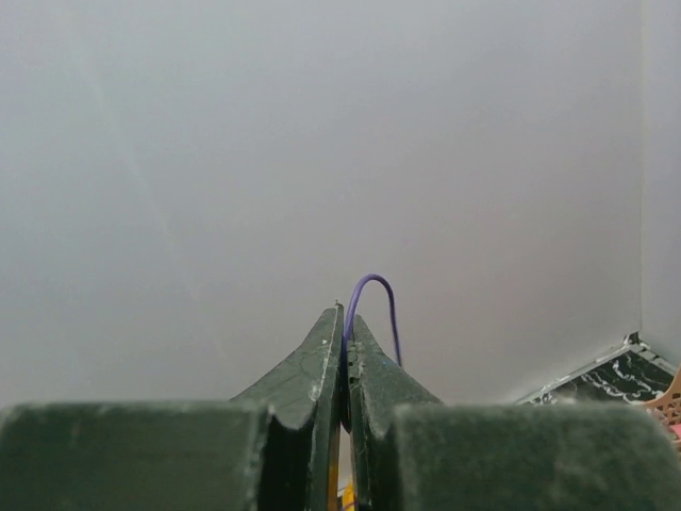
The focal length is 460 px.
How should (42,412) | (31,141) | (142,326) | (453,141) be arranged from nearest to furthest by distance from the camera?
(42,412)
(31,141)
(142,326)
(453,141)

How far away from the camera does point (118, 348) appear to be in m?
0.680

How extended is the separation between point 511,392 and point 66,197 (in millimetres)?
858

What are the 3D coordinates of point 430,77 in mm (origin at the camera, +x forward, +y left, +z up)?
(683, -134, 265)

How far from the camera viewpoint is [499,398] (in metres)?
0.928

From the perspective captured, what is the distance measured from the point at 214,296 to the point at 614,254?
2.515 ft

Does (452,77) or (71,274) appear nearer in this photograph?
(71,274)

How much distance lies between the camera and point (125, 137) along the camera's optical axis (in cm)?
59.6

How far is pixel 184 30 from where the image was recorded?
1.899ft

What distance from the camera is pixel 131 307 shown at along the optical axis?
666 millimetres

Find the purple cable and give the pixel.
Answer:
[371,277]

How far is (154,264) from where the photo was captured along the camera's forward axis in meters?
0.657

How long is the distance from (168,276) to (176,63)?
0.288m

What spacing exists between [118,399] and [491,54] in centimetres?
77.5

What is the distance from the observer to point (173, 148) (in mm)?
617

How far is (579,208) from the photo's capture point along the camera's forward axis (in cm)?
83.8

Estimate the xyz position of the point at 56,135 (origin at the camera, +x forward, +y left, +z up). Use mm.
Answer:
(574, 351, 148)

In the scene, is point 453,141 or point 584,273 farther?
point 584,273
